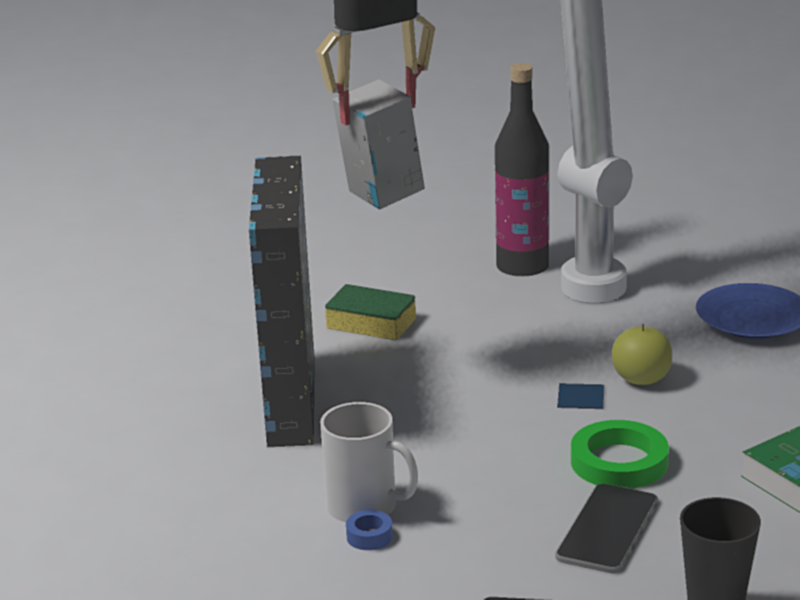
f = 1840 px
[request] How far is the box at pixel x=282, y=300 from me, looking through this camera (feet)? A rough figure will do.
[reply] Around 7ft
[request] Which of these two is further from the camera: point x=289, y=150, point x=371, y=322?
[reply] Point x=289, y=150
[request] Taking depth into account, what's the distance between the bottle at pixel x=522, y=184 and the box at pixel x=282, y=300 (feet)? A rough figure will do.
[reply] Around 2ft
[request] the depth at the bottle at pixel x=522, y=184 (feet)? A rough figure will do.
[reply] Around 8ft
[request] I'd like the distance from the camera to point x=505, y=208. Measure in feet. A rough figure will do.
[reply] Around 8ft
[request] Depth estimate for point x=96, y=83, please. Measure in feet. A rough figure will do.
[reply] Around 11ft
[request] point x=480, y=172 further than 6ft from cam
[reply] Yep
